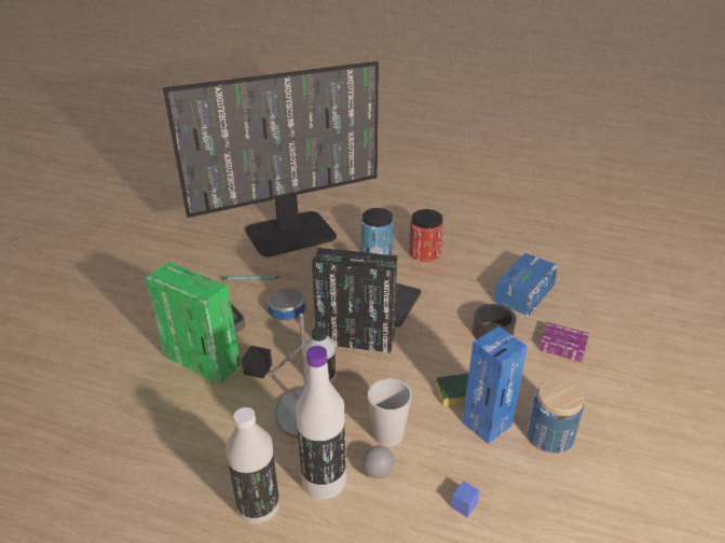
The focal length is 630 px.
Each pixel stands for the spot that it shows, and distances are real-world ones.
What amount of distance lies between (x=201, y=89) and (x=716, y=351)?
1305 mm

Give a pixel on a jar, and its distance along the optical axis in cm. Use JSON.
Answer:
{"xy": [556, 415], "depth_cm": 108.9}

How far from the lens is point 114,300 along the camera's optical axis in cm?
153.2

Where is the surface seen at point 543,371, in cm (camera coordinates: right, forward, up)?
(38.5, 132.0, -21.3)

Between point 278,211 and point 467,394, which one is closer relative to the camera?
point 467,394

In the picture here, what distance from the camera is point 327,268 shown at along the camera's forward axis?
127.3 centimetres

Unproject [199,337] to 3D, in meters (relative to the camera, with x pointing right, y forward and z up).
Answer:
(-0.317, 1.251, -0.129)

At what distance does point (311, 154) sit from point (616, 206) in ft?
3.156

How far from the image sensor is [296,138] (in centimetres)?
162.0

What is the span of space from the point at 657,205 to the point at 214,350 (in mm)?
1432

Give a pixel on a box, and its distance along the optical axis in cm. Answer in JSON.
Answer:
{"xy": [493, 384], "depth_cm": 108.3}

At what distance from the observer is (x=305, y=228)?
5.835 ft

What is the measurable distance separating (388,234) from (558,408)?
707 millimetres

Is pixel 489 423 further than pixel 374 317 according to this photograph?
No

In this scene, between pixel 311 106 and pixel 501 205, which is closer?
pixel 311 106

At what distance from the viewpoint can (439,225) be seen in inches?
63.37

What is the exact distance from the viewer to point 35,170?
208.8 cm

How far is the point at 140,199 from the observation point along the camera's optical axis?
1933 millimetres

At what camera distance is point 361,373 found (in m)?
1.321
